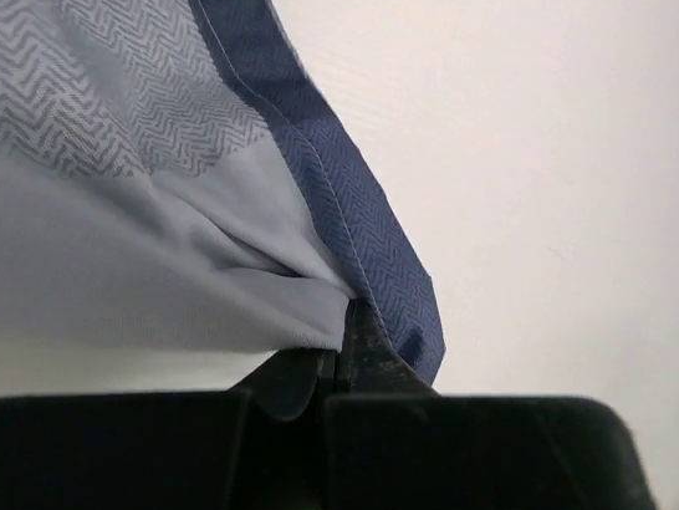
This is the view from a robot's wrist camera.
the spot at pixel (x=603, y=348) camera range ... 34 cm
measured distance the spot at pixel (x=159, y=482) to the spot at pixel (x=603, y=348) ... 37 cm
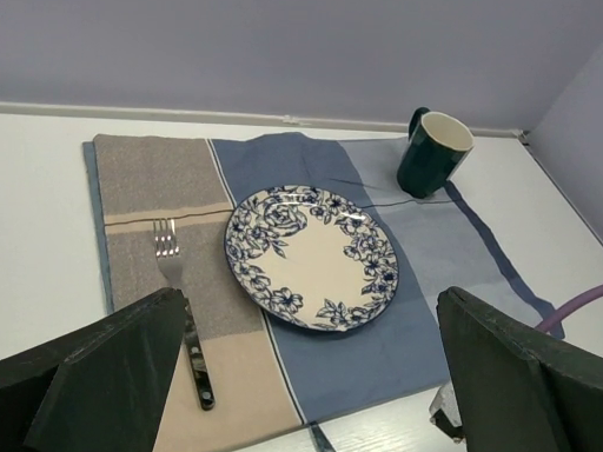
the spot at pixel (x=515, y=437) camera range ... 9 cm
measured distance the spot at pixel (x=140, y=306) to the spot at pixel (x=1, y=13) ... 57 cm
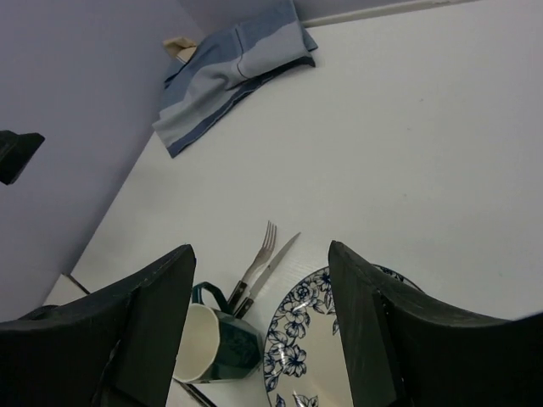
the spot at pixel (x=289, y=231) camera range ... 50 cm
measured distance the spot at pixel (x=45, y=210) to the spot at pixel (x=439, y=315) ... 87 cm
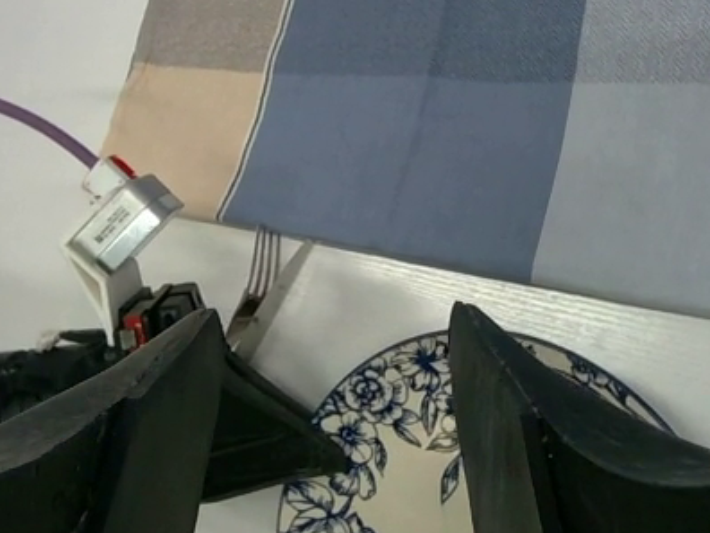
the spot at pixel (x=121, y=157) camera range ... 54 cm
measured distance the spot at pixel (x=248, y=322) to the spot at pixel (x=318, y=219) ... 8 cm
